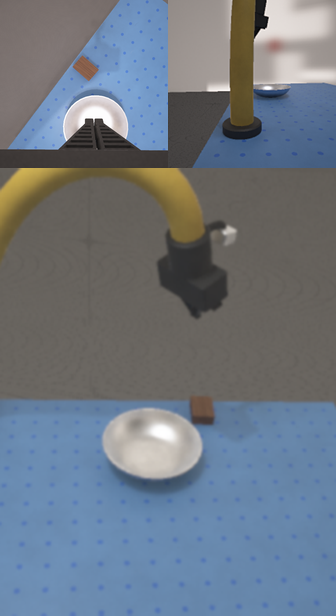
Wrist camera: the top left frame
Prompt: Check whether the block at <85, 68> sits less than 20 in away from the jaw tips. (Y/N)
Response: Y.

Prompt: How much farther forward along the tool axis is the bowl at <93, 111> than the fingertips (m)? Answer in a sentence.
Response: The bowl at <93, 111> lies ahead of the gripper tips, along the gripper axis, by 0.250 m.

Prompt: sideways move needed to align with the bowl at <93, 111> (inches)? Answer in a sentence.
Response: I need to move sideways to line up with the bowl at <93, 111>, and the move is 0.9 in to the right.

